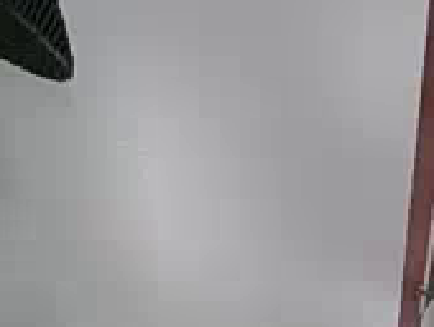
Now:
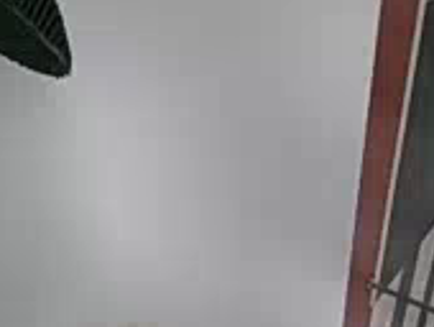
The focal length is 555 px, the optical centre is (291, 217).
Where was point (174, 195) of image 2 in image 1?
[210, 194]
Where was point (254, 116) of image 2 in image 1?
[296, 105]
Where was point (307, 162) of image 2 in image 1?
[355, 157]
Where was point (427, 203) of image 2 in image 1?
out of view
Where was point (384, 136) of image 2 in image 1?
[428, 139]
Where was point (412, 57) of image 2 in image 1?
out of view
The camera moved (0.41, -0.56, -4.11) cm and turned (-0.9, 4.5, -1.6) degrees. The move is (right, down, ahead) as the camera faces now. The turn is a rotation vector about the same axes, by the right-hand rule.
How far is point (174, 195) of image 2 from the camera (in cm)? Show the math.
Same point in image 1: (210, 194)
Lens distortion: small
With the camera's turn undone = (210, 194) rotated by (0.9, -4.5, 1.6) degrees = (166, 182)
Shift in y = 182 − 195 = -13 px
Pixels from centre = 182 − 217 = -35 px
Depth = (focal length × move down − pixels from centre × move ahead) / shift = (555 × (-0.56) − (-35) × (-4.11)) / (-13) = (-310.8 − 143.85) / (-13) = -454.65 / (-13) = 35.0 cm
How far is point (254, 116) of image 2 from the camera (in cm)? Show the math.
Same point in image 1: (296, 105)
Lens distortion: small
With the camera's turn undone = (296, 105) rotated by (0.9, -4.5, 1.6) degrees = (256, 95)
Shift in y = 95 − 116 = -21 px
Pixels from centre = 95 − 217 = -122 px
Depth = (focal length × move down − pixels from centre × move ahead) / shift = (555 × (-0.56) − (-122) × (-4.11)) / (-21) = (-310.8 − 501.42) / (-21) = -812.22 / (-21) = 38.7 cm
